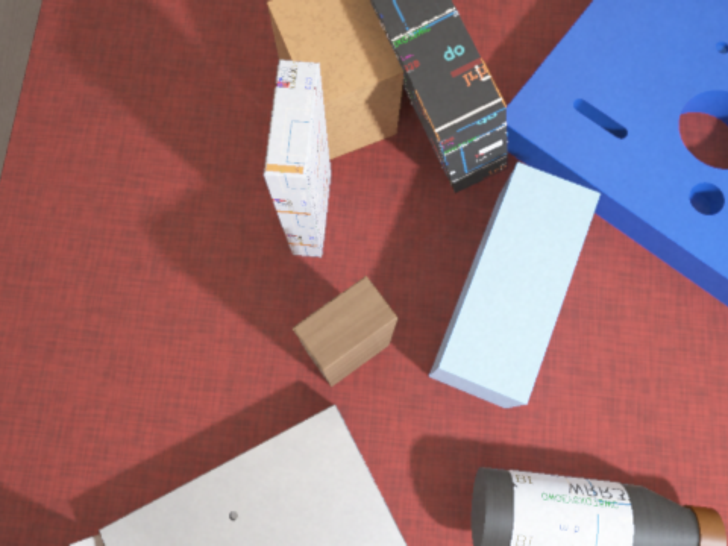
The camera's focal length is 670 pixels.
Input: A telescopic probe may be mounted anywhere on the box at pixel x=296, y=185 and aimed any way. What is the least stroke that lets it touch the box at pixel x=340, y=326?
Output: 45mm
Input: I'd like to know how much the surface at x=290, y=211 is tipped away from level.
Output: 90°
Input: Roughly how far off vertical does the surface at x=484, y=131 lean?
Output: 0°
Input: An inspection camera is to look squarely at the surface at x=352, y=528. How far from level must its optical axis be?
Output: 90°
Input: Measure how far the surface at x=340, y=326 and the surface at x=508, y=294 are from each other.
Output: 105mm
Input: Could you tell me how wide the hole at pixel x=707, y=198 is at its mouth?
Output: 21mm
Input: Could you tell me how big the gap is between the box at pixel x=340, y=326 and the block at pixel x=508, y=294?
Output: 30mm
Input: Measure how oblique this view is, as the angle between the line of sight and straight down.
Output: 14°
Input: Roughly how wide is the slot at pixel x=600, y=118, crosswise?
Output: 9mm
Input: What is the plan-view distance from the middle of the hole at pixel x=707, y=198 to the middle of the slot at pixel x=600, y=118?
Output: 79mm
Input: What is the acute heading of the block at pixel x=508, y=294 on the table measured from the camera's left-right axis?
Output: 68°
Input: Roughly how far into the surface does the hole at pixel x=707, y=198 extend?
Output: 17mm
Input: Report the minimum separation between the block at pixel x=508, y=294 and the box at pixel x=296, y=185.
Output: 90mm
